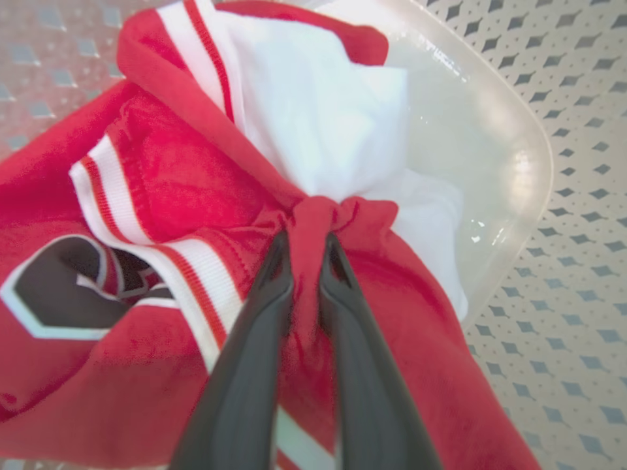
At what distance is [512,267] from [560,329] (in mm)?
43

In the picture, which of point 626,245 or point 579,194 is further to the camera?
point 579,194

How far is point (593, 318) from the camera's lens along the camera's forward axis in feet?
0.476

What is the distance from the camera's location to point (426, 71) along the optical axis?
17.0 cm

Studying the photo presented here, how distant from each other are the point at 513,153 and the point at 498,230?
4.4 centimetres

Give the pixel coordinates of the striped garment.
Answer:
[153, 195]

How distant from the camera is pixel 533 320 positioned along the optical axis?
16.6 cm

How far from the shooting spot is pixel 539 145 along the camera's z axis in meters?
0.174

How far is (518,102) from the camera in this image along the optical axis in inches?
6.58

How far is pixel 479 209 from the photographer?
0.185m

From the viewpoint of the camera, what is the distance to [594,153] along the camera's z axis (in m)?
0.157

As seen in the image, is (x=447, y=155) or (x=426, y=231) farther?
(x=447, y=155)

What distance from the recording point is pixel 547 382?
14.5 cm

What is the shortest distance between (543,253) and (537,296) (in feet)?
0.081

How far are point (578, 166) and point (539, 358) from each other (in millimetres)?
99

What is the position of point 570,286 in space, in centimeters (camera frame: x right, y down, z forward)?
(12.7, 2.6, 16.0)

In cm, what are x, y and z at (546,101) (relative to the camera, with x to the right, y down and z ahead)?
(11.7, -6.7, 15.9)

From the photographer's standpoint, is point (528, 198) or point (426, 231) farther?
point (528, 198)
